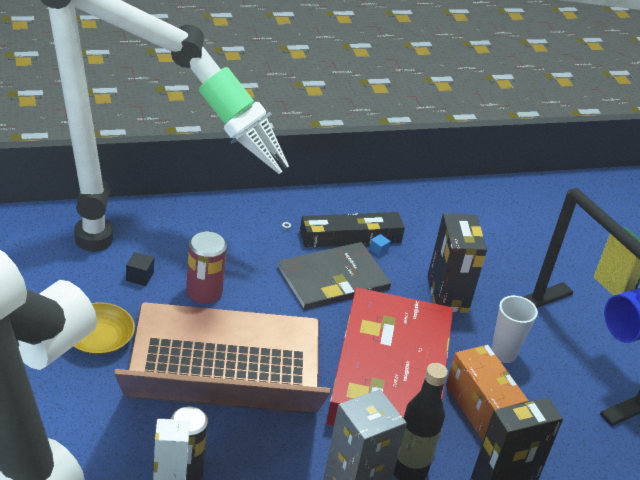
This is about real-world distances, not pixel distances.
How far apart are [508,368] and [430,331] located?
161 mm

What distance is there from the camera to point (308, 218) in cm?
213.6

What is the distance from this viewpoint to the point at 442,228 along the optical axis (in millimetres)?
2009

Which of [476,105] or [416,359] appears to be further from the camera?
[476,105]

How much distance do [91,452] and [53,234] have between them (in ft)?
1.715

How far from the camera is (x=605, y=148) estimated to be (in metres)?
2.426

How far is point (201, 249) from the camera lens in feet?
6.251

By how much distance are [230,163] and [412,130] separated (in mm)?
380

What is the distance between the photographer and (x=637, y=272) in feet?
6.102

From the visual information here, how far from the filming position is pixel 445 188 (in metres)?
2.332

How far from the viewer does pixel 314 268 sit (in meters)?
2.063

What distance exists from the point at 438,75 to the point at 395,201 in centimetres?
190.0

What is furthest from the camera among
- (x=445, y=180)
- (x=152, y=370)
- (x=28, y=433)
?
(x=445, y=180)

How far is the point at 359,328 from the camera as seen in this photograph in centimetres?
189.8

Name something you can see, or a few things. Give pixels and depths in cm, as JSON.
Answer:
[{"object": "bottle", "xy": [422, 427], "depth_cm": 164.1}, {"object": "laptop", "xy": [224, 357], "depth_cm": 186.8}]

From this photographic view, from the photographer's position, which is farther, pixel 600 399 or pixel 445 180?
pixel 445 180

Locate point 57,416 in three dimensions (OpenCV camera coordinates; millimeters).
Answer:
(-416, 280, 1745)

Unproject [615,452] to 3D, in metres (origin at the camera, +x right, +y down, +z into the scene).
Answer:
(0.492, 0.354, 1.831)
